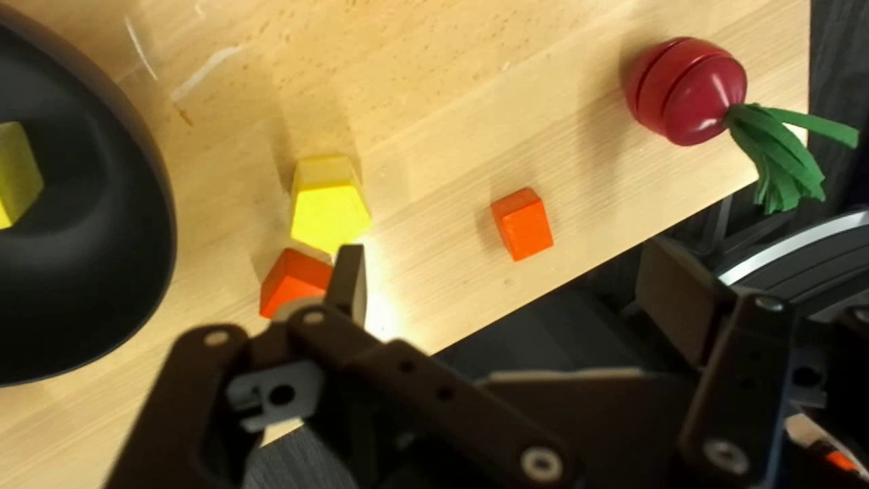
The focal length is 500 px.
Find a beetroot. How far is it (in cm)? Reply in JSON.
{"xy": [686, 92], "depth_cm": 25.4}
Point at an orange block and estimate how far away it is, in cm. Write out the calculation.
Location: (523, 224)
Edge pixels: (510, 194), (536, 253)
Size in the image = sqrt((536 - 510)^2 + (253 - 194)^2) = 64 px
Real size: about 4.2 cm
Depth = focal length * real size / size in the image = 500 * 4.2 / 64 = 32.8 cm
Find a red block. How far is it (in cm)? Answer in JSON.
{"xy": [294, 281], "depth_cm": 28.9}
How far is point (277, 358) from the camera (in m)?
0.101
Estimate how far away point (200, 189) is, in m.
0.278
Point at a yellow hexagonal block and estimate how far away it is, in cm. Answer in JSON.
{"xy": [328, 207], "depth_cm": 25.8}
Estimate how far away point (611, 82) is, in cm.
29.6
